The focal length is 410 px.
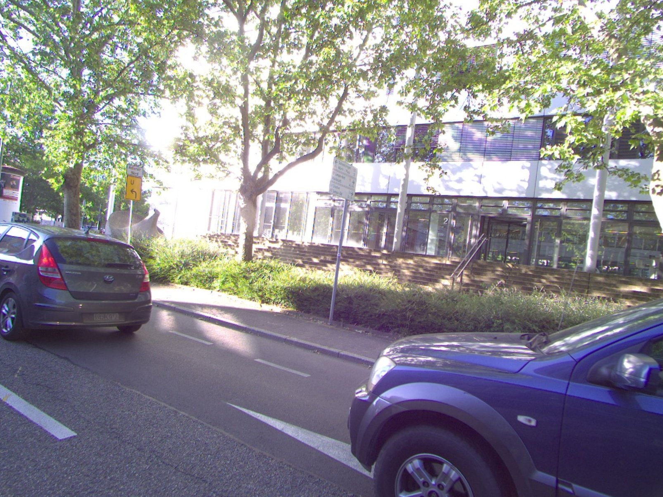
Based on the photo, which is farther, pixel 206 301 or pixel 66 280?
pixel 206 301

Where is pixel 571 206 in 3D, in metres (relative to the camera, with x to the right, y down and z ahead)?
(13.23, -2.20, 22.60)

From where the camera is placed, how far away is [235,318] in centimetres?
881

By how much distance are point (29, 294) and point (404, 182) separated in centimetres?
1556

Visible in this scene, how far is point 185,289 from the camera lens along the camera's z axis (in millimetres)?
12068

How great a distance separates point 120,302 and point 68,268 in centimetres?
77

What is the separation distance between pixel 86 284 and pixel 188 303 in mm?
4793

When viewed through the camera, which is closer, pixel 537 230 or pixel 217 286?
pixel 217 286

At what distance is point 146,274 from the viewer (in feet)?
19.7

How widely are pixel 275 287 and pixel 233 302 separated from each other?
1.28m

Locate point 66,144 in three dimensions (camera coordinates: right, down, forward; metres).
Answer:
(-9.63, -3.64, 15.01)

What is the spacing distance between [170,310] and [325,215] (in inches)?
705

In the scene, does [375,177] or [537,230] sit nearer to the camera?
[537,230]

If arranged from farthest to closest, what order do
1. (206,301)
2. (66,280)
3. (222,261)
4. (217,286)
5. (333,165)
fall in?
1. (222,261)
2. (217,286)
3. (206,301)
4. (333,165)
5. (66,280)

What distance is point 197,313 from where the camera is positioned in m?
8.93

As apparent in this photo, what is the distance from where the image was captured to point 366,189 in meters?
23.7

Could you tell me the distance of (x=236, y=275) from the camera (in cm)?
1118

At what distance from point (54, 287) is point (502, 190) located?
19.2 meters

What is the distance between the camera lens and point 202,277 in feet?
39.0

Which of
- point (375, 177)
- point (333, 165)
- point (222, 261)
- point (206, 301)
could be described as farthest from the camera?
point (375, 177)

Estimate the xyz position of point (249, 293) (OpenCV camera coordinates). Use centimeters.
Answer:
(-217, 116, 1086)

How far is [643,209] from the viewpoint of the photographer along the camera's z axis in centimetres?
2093

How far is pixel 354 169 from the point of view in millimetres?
9318
